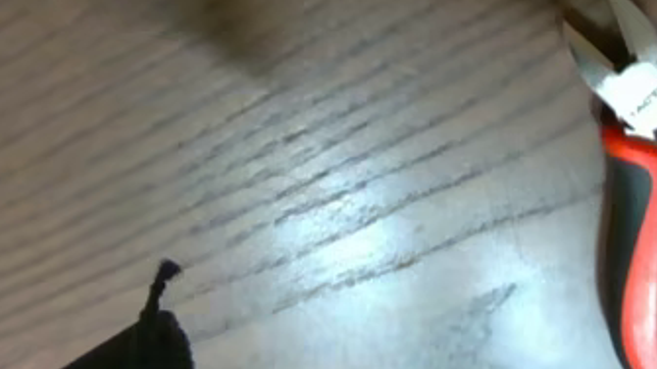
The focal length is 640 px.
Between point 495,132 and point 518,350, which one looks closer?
point 495,132

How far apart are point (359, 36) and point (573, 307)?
0.278 feet

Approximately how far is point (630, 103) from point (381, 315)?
0.08 meters

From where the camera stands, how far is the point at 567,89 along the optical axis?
12.9cm

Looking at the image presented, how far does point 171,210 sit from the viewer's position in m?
0.15

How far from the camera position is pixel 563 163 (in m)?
0.14

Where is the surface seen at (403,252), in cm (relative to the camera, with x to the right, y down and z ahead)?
(1.8, 1.6, 15.1)

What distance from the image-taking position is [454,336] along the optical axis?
16.0 cm

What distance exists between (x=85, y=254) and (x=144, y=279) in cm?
1.5

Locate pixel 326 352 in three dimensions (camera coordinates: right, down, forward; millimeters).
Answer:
(0, 42, 166)

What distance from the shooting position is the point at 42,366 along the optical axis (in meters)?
0.18

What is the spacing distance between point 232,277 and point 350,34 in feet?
0.22

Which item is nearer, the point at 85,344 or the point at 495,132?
the point at 495,132

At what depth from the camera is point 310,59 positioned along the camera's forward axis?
13.2 cm

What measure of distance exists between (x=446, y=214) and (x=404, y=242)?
0.01 m

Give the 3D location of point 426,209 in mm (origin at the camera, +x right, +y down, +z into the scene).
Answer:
(23, 6, 145)

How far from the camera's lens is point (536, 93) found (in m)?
0.13

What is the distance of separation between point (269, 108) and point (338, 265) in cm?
4.2

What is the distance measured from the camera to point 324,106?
0.14 metres

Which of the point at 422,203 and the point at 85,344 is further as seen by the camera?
the point at 85,344

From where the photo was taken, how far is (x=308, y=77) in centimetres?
13.4
